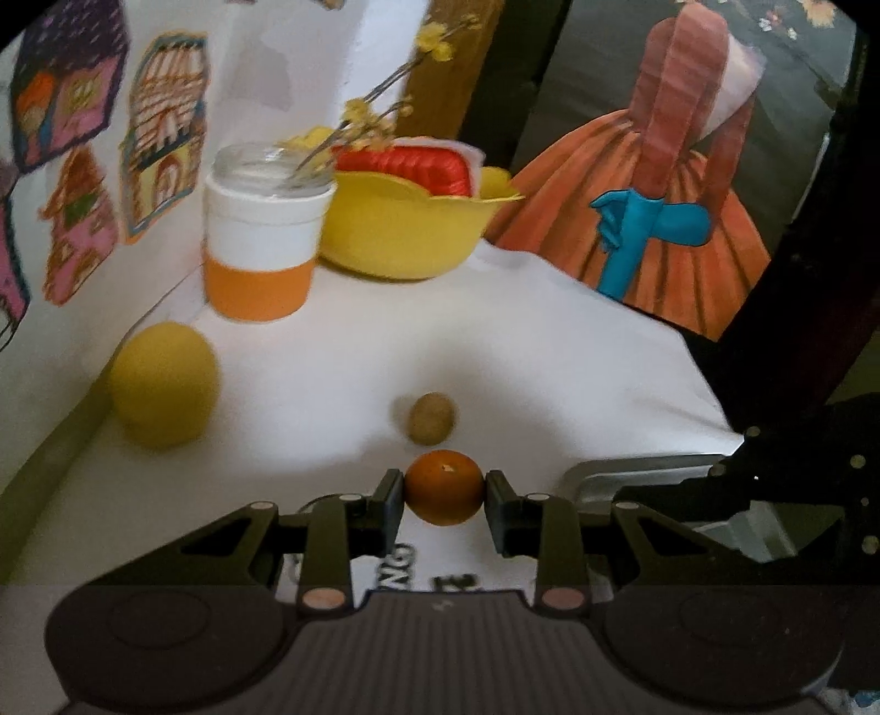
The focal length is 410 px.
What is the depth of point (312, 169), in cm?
22.4
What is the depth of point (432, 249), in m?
0.319
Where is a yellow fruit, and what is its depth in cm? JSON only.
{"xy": [166, 370], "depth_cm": 14.7}
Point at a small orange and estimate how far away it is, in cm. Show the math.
Pixel: (444, 487)
Edges: (444, 450), (444, 525)
Span in pixels = 525 − 450 = 75 px
Physical span ≈ 3.0 cm
Depth = focal length × physical span / span in pixels = 410 × 3.0 / 75 = 16.4 cm
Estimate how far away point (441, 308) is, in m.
0.343
